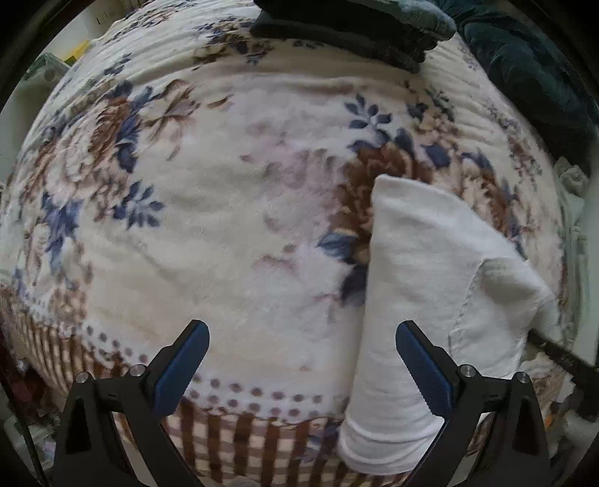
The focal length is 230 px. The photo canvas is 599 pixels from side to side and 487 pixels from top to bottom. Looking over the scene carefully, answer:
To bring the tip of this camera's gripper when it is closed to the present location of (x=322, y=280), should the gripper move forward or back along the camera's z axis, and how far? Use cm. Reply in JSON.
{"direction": "forward", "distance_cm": 7.1}

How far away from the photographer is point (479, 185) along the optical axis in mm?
244

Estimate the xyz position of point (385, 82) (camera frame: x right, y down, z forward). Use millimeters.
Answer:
(124, -252, 252)

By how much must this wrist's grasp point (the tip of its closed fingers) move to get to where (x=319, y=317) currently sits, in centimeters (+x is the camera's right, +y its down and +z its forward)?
(1.7, 2.2, 6.6)

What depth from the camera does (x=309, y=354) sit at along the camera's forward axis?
19.0 centimetres

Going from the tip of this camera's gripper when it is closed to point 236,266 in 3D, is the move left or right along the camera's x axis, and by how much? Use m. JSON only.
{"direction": "left", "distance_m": 0.056}

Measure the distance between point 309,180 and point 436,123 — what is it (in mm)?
227

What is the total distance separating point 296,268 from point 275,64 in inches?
10.72

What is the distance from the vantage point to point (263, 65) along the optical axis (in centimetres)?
22.9

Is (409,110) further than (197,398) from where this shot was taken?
Yes

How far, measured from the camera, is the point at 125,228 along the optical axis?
0.609ft

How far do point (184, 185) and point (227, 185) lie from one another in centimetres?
4.5

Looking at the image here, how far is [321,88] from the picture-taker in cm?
23.4

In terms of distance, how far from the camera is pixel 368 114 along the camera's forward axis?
235mm

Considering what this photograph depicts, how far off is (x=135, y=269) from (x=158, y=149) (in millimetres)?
132

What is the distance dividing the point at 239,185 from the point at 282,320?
130 millimetres

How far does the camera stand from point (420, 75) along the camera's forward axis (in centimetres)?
27.0

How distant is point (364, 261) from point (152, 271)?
20.0 cm

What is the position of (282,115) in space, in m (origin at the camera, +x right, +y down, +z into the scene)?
(-0.020, -0.152, 0.221)

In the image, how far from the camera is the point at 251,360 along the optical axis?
0.18 meters

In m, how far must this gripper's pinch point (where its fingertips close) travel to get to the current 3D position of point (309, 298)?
0.07

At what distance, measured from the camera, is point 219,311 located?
187 millimetres

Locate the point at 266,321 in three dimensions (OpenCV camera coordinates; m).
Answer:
(-0.030, 0.059, 0.191)

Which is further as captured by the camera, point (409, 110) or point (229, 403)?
point (409, 110)
